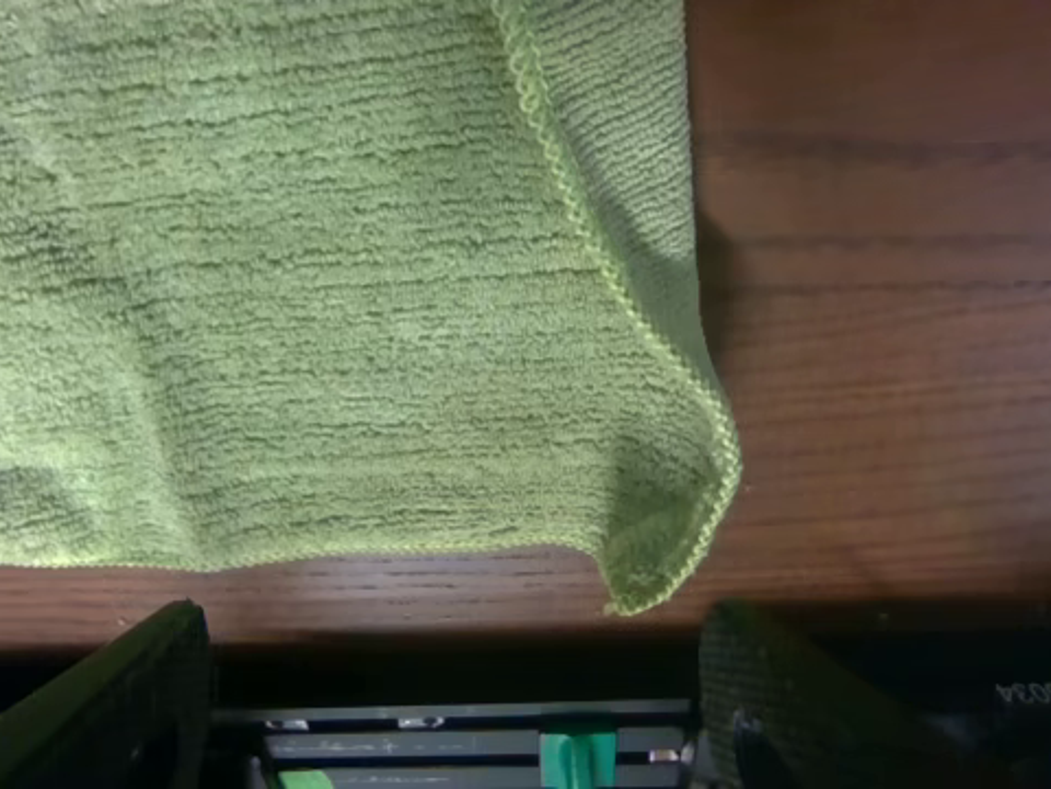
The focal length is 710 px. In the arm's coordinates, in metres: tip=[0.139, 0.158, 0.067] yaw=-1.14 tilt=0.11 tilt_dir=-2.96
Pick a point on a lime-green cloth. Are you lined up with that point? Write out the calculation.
Lime-green cloth: at (226, 266)
Going straight down, the gripper lands at: (458, 361)
Offset right in the image ≈ -0.051 m
Offset up in the image ≈ 0.022 m
Image right, in the arm's axes = (cos(yaw), sin(yaw)) = (cos(-1.14), sin(-1.14)) = (0.418, -0.909)
Image up, in the arm's axes = (-sin(yaw), cos(yaw)) = (0.909, 0.418)
Move = offset right × image right + offset up × image up = -0.051 × (0.418, -0.909) + 0.022 × (0.909, 0.418) = (-0.001, 0.056) m
New position = tip + move = (0.139, 0.158) + (-0.001, 0.056) = (0.138, 0.214) m
Length of the move = √((-0.001)² + 0.056²) = 0.056 m
Lined up (within 0.02 m)? 0.056 ≥ 0.02, so no
